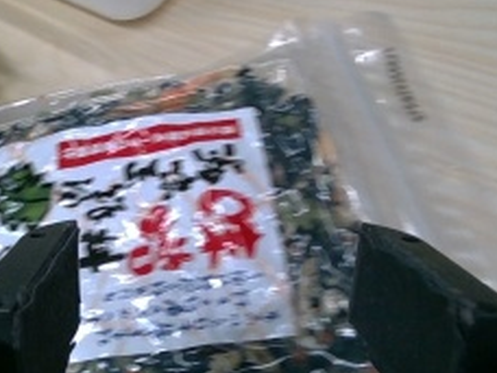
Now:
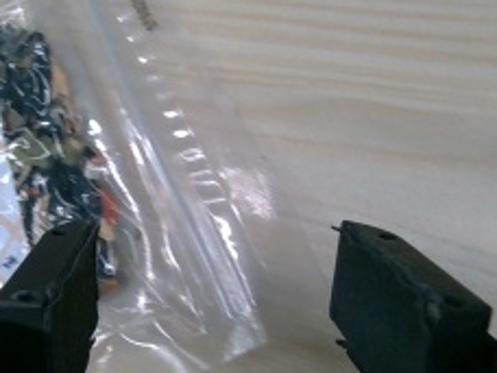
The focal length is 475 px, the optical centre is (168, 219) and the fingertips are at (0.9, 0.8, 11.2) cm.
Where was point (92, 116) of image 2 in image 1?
[358, 190]
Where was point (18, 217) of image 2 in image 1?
[285, 273]
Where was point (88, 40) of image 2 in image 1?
[349, 115]
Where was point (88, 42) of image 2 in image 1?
[352, 117]
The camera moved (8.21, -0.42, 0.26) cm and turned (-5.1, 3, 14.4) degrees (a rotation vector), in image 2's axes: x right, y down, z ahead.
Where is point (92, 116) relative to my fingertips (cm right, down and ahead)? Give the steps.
In image 1: (358, 190)
Lens distortion: small
With the camera's turn undone = (358, 190) rotated by (5.1, -3, -14.4) degrees = (314, 105)
Parallax in x = 314 - 92 = 222 px
Pixels from centre = 314 - 168 = 146 px
Depth = (focal length · move right - pixels from centre · move ahead) / parallax = (475 · 8.21 - 146 · 0.26) / 222 = (3899.75 - 37.96) / 222 = 3861.79 / 222 = 17.4 cm
Right of the camera = (x - centre x) · depth / focal length = (92 - 168) · 17.4 / 475 = -2.8 cm
Down from the camera = (y - centre y) · depth / focal length = (116 - 219) · 17.4 / 475 = -3.8 cm
From the fingertips = (right, down, depth) - fingertips = (-2.8, -3.8, 17.4) - (0.9, 0.8, 11.2) = (-3.7, -4.6, 6.2) cm
Would closing now pinch that exact spot? no
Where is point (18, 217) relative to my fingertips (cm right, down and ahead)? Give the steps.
In image 1: (285, 273)
Lens distortion: small
With the camera's turn undone = (285, 273) rotated by (5.1, -3, -14.4) degrees = (263, 203)
Parallax in x = 263 - 18 = 245 px
Pixels from centre = 263 - 168 = 95 px
Depth = (focal length · move right - pixels from centre · move ahead) / parallax = (475 · 8.21 - 95 · 0.26) / 245 = (3899.75 - 24.7) / 245 = 3875.05 / 245 = 15.8 cm
Right of the camera = (x - centre x) · depth / focal length = (18 - 168) · 15.8 / 475 = -5.0 cm
Down from the camera = (y - centre y) · depth / focal length = (217 - 219) · 15.8 / 475 = -0.1 cm
From the fingertips = (right, down, depth) - fingertips = (-5.0, -0.1, 15.8) - (0.9, 0.8, 11.2) = (-5.9, -0.9, 4.6) cm
Would closing now pinch that exact spot? no
